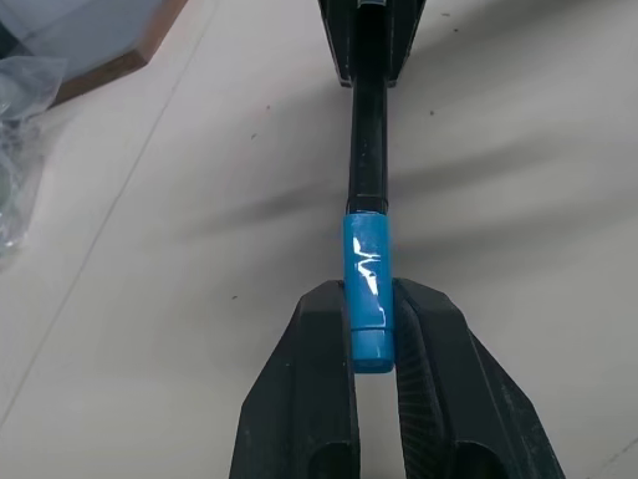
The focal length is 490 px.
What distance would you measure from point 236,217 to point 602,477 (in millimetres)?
181

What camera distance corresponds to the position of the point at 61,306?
0.268 m

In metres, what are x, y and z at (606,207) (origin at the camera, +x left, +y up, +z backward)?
(-0.089, 0.010, -0.152)

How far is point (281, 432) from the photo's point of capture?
6.2cm

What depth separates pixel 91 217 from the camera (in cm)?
32.2

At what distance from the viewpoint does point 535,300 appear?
5.62 inches

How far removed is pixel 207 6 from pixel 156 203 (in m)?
0.311

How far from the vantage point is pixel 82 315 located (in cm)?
25.2

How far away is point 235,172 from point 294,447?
0.737 ft

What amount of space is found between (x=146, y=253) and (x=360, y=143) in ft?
0.582

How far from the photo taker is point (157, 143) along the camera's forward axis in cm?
34.9

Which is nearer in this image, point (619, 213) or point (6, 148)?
point (619, 213)

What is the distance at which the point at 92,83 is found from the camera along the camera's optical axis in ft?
1.662

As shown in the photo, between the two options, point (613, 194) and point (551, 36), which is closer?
point (613, 194)

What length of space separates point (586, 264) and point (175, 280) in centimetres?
17.1

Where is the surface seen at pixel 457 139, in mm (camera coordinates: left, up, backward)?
(-56, 41, -202)

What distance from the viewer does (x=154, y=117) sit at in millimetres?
383

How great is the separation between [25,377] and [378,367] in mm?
222

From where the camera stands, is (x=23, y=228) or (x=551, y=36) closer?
(x=551, y=36)

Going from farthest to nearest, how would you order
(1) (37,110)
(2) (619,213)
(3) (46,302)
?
(1) (37,110)
(3) (46,302)
(2) (619,213)

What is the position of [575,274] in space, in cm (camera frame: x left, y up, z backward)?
(-7.5, -1.0, -14.2)

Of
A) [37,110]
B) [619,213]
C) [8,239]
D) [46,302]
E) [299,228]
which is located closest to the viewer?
[619,213]

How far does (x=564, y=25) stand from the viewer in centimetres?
21.9
